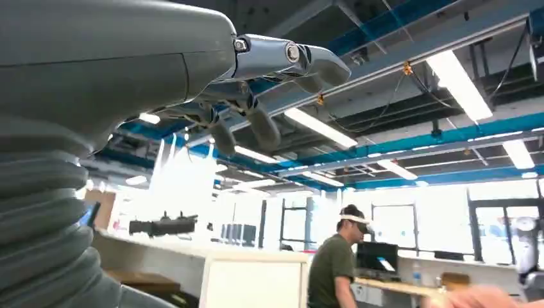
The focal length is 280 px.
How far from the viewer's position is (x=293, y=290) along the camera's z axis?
49.3cm
